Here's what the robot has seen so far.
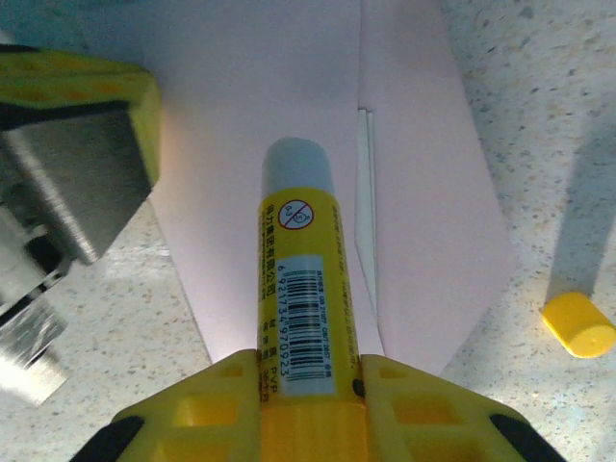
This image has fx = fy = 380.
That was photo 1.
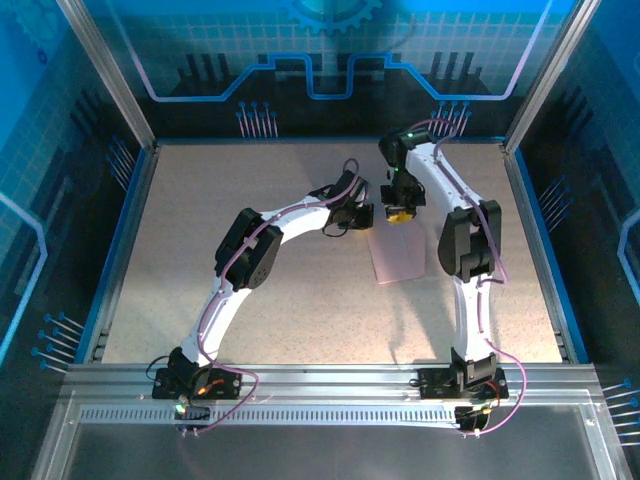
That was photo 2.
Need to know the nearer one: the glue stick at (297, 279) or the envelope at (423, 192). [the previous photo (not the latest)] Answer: Closer: the glue stick
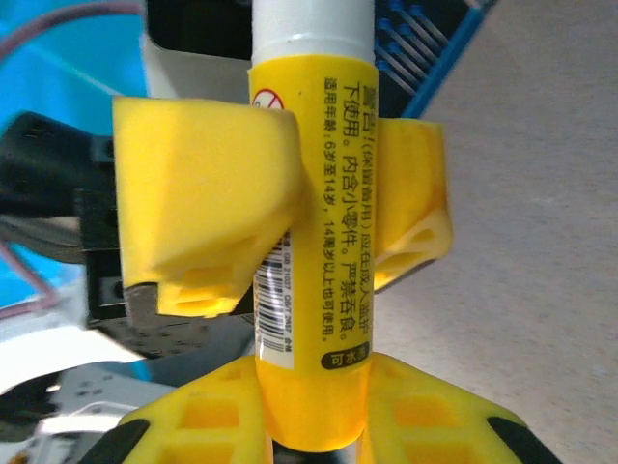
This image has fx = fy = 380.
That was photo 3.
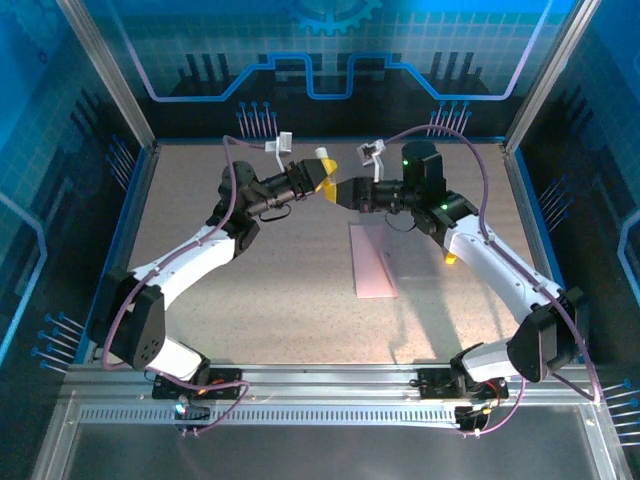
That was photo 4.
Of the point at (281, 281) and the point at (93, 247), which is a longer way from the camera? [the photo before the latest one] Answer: The point at (93, 247) is further away.
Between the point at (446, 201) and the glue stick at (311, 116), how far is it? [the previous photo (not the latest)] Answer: Approximately 28 mm.
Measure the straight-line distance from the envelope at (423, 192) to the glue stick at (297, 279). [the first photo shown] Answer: Just about 106 mm.
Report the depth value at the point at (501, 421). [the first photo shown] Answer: I'd say 60 mm.
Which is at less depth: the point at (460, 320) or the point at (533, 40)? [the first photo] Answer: The point at (533, 40), by the look of it.
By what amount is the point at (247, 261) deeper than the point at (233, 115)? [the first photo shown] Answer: About 35 mm.
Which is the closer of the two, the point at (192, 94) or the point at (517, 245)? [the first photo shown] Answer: That would be the point at (192, 94).
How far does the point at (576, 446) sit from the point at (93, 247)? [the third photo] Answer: About 376 mm.
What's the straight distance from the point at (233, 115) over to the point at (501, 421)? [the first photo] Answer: They're about 140 mm apart.
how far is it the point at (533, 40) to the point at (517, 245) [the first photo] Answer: It comes to 95 mm.
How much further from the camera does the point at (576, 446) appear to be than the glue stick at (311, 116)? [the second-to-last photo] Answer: Around 238 mm, I think.
